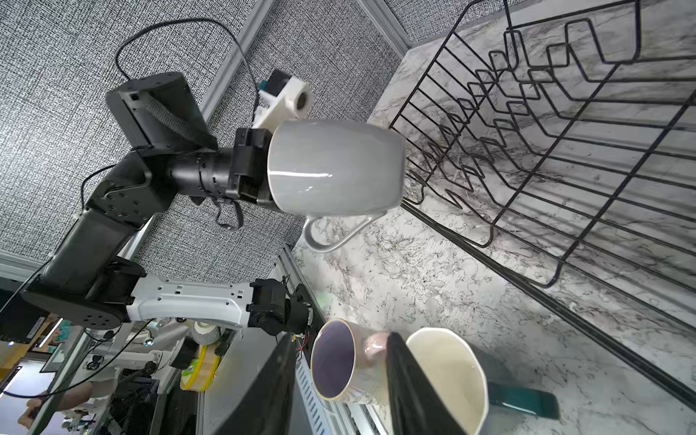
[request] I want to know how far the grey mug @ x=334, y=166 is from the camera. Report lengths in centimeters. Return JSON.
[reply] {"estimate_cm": 18.7}
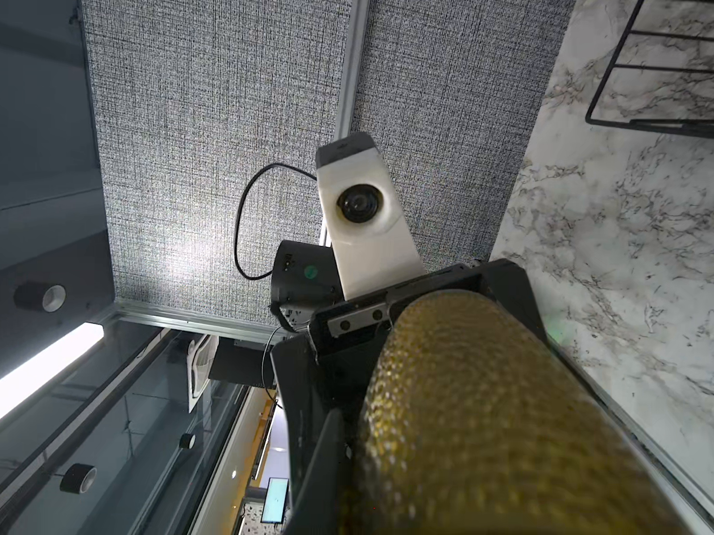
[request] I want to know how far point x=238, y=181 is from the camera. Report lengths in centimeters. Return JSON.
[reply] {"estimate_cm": 70.4}
